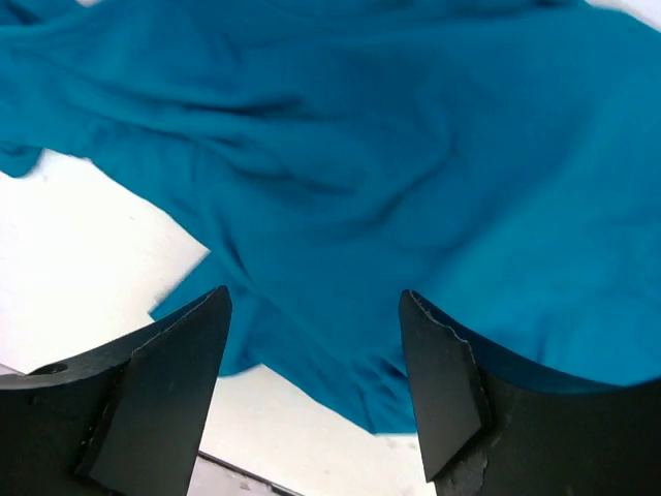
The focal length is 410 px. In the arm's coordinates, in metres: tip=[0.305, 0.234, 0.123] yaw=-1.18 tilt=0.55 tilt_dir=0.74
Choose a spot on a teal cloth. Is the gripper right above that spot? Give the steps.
Teal cloth: pixel (341, 155)
Going straight down, the gripper lands at: (345, 241)
Gap right in the picture ≈ -0.004 m
Gap up in the picture ≈ 0.043 m
Picture right, in the arm's axes = (cos(yaw), sin(yaw)) = (cos(-1.18), sin(-1.18)) = (0.381, -0.925)
Picture up, in the arm's axes = (-sin(yaw), cos(yaw)) = (0.925, 0.381)
Move = gap right × picture right + gap up × picture up = -0.004 × (0.381, -0.925) + 0.043 × (0.925, 0.381) = (0.038, 0.020) m
Goal = tip + move = (0.305, 0.234) + (0.038, 0.020) = (0.343, 0.254) m
Distance to move = √(0.038² + 0.020²) = 0.043 m
Lined up (within 0.02 m)? 0.043 ≥ 0.02, so no
